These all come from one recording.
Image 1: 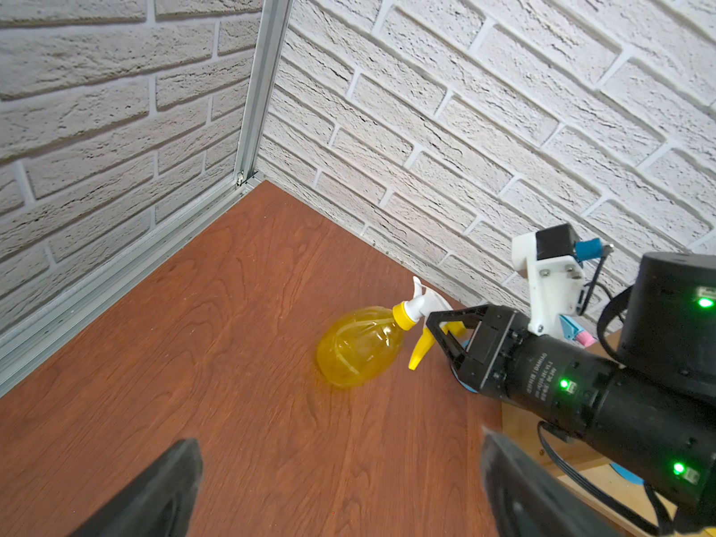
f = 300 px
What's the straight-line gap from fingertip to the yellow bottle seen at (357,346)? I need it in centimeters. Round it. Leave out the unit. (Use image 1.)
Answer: 28
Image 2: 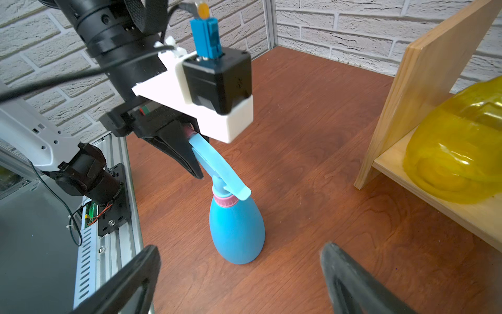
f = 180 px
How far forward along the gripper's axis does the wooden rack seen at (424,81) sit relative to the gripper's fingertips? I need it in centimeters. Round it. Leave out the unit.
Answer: 15
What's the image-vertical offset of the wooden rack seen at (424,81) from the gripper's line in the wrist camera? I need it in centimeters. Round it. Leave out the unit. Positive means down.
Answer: -7
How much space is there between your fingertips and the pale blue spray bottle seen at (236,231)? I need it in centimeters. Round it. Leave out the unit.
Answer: 15
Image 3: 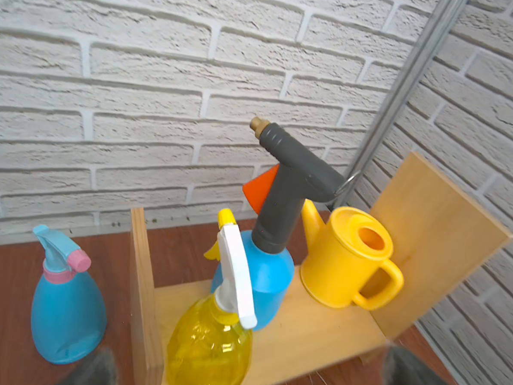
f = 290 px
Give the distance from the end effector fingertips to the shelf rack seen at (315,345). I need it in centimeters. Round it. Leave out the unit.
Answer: 35
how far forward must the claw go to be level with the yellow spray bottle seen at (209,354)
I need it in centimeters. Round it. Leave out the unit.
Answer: 12
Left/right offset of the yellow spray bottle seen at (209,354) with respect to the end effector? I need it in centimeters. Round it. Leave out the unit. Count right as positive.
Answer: -4
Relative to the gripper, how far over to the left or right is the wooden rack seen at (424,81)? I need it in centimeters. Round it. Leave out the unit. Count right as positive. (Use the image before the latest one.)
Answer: 20
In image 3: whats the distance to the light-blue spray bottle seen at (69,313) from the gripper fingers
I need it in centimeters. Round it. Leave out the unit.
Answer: 32
